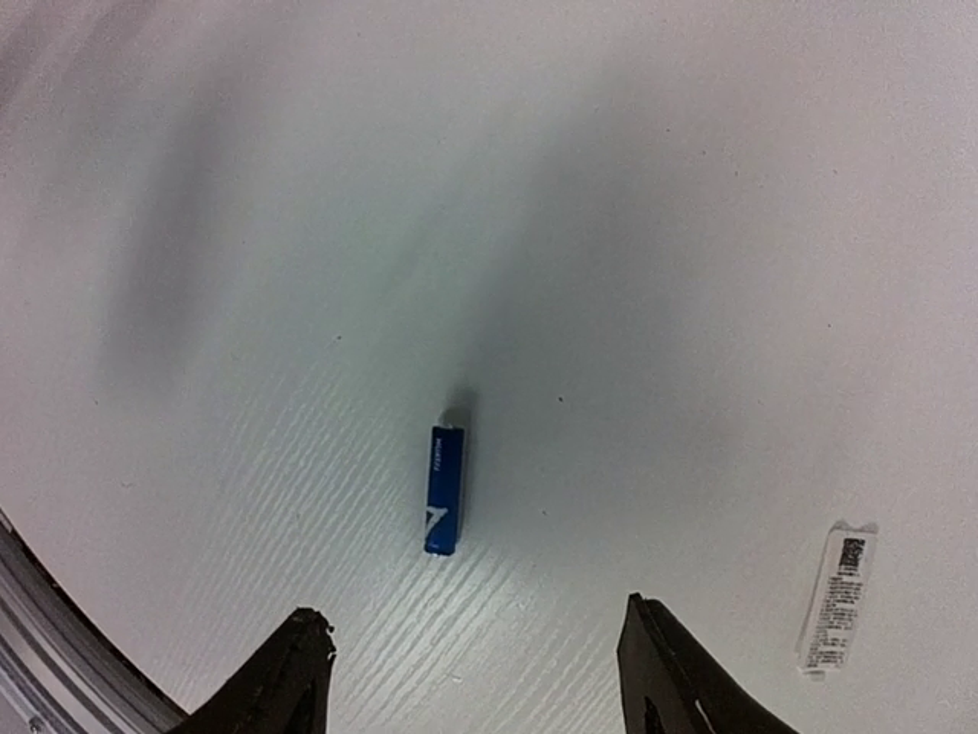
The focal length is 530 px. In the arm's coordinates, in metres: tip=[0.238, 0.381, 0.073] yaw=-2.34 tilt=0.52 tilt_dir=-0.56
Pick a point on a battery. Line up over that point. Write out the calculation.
Battery: at (443, 490)
Going straight down, the gripper lands at: (502, 533)
Offset right in the image ≈ -0.019 m
Offset up in the image ≈ 0.017 m
Image right, in the arm's axes = (cos(yaw), sin(yaw)) = (cos(-2.34), sin(-2.34)) = (-0.696, -0.718)
Image up, in the arm's axes = (-sin(yaw), cos(yaw)) = (0.718, -0.696)
Move = offset right × image right + offset up × image up = -0.019 × (-0.696, -0.718) + 0.017 × (0.718, -0.696) = (0.025, 0.002) m
New position = tip + move = (0.238, 0.381) + (0.025, 0.002) = (0.263, 0.383) m
Distance to move = √(0.025² + 0.002²) = 0.025 m
Lined up already (within 0.02 m)? 0.025 ≥ 0.02, so no
